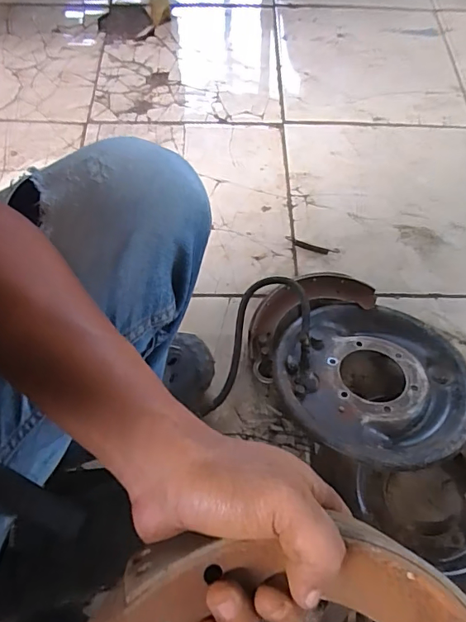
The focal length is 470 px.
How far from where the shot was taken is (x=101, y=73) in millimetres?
993

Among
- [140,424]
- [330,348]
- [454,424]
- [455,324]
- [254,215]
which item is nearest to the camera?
[140,424]

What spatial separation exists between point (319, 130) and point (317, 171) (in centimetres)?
11.6

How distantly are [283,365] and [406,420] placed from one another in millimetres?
175

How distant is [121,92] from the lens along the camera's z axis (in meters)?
0.982

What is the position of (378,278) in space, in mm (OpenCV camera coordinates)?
(250, -56, 810)

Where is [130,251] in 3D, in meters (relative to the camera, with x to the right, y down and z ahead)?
(-0.071, -0.041, 0.322)

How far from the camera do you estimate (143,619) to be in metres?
0.226

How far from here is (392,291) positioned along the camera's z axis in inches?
31.68

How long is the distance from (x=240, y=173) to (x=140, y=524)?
0.773 meters

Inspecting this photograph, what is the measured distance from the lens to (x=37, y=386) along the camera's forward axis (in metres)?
0.261

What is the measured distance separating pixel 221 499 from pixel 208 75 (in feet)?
3.340

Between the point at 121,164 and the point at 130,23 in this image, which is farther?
the point at 130,23

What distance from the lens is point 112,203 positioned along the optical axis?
1.024 feet

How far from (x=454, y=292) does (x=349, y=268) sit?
18.2 cm

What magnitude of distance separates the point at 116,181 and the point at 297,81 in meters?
0.843

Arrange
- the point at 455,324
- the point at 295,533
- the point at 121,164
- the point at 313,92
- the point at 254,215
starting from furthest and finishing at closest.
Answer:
the point at 313,92 → the point at 254,215 → the point at 455,324 → the point at 121,164 → the point at 295,533

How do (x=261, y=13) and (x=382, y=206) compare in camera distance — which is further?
(x=261, y=13)

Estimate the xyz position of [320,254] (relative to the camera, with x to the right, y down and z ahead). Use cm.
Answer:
(15.3, -10.0, 82.2)

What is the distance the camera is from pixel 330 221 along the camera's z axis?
85.4 centimetres

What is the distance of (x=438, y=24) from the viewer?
1062 millimetres

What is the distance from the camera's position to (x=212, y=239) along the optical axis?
834mm

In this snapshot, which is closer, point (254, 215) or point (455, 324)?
point (455, 324)
